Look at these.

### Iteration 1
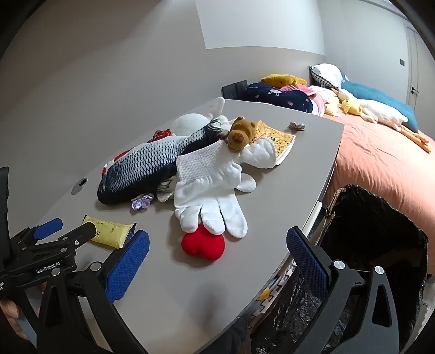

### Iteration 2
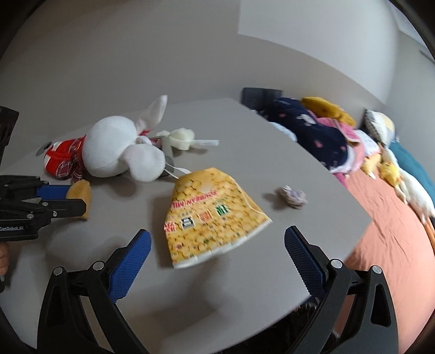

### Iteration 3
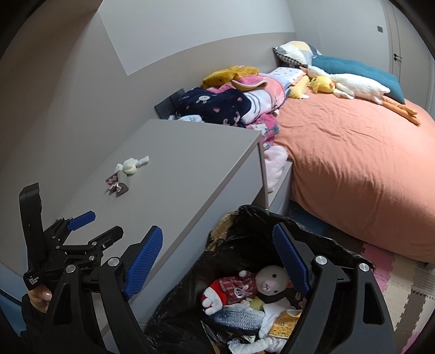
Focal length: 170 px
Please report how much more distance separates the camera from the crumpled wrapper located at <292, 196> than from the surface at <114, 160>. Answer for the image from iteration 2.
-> 25 millimeters
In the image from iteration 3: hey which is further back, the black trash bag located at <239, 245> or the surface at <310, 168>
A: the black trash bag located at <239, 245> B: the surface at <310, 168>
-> B
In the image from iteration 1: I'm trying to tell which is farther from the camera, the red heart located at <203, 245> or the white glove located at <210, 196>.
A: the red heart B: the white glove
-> B
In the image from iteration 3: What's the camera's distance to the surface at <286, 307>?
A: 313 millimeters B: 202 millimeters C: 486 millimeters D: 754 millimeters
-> A
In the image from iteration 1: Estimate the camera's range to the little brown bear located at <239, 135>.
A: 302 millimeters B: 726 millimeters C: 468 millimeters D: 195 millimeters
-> D
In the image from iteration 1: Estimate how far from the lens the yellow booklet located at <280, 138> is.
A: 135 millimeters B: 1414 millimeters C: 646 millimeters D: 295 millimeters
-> D
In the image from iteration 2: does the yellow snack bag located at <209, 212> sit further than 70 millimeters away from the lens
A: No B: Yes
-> B
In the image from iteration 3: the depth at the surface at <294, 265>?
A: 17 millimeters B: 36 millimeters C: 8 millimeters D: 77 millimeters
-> D
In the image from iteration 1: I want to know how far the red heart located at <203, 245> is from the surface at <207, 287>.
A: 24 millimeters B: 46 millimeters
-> B
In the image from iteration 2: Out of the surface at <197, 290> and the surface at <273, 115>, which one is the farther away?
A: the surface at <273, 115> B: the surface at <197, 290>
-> A
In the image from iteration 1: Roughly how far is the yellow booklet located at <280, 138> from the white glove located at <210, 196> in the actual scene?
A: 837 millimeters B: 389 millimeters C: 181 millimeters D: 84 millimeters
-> C
